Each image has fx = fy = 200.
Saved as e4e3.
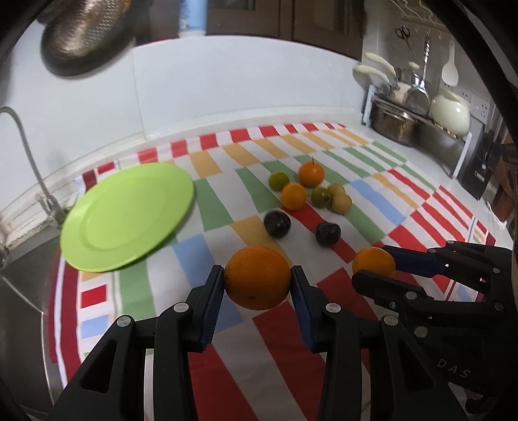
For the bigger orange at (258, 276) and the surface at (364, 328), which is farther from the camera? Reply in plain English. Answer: Looks like the bigger orange at (258, 276).
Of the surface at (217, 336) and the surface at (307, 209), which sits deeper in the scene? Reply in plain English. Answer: The surface at (307, 209) is deeper.
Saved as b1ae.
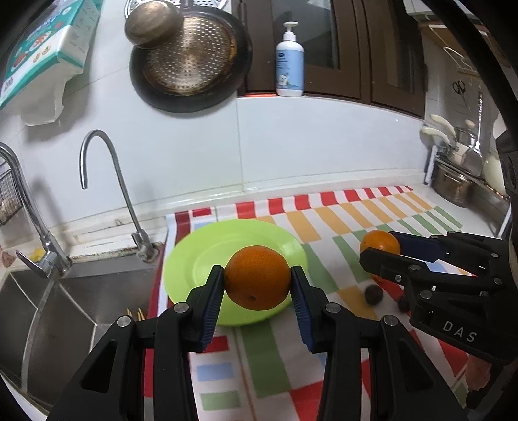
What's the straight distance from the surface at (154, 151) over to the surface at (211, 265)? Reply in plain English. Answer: Around 25.2 cm.
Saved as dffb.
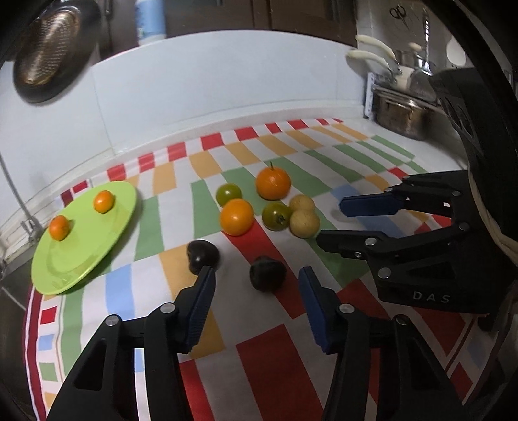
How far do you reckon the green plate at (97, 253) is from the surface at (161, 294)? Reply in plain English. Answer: That's roughly 10.3 cm.
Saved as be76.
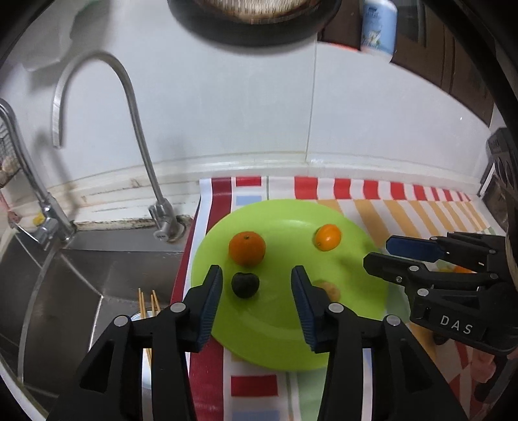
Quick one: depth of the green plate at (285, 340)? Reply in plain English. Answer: It's about 15.8 cm away.
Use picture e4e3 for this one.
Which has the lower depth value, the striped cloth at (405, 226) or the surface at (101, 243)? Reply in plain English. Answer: It looks like the surface at (101, 243) is nearer.
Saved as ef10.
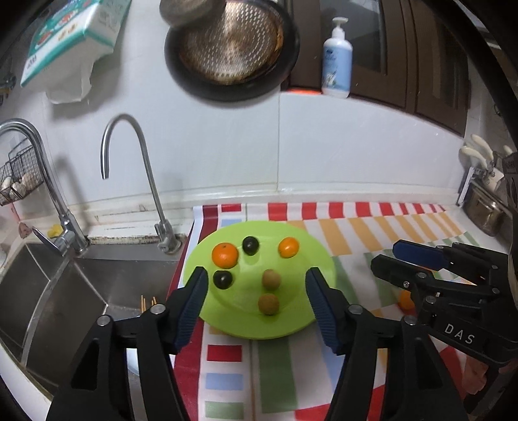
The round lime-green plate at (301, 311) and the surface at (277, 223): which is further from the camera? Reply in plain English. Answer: Farther: the surface at (277, 223)
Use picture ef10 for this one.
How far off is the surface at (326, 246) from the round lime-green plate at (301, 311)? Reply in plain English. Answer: I get 15.0 cm.
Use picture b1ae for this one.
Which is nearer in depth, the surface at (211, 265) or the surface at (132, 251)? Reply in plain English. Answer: The surface at (211, 265) sits closer.
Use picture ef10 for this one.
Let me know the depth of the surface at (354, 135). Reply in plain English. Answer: It's roughly 35.7 cm from the lens.
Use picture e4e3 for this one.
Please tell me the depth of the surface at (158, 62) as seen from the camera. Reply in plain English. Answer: 25.7 cm or so.
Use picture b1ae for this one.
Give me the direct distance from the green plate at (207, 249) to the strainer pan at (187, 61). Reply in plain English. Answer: Roughly 33.2 cm in a straight line.
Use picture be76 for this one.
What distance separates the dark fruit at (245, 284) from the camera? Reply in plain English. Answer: About 18.7 cm.
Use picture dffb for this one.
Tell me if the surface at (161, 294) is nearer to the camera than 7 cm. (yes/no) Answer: no
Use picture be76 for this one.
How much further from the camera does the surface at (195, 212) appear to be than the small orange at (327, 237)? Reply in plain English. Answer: Estimated 7.7 cm.
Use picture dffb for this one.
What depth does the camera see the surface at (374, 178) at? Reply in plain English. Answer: It's 25.8 cm away.
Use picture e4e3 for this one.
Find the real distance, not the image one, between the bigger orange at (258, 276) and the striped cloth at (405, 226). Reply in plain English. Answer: roughly 25.2 cm
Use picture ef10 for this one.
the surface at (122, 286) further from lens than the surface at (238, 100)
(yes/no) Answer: yes
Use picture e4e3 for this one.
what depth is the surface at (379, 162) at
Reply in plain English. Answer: Estimated at 38.0 cm.
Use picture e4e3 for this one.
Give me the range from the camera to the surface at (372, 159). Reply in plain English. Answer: The camera is 38.7 cm from the surface at (372, 159).
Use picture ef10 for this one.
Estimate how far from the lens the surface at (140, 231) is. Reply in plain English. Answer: Roughly 39.2 cm.
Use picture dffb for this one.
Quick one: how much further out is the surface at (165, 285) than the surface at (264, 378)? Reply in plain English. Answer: Around 5.7 cm deeper.
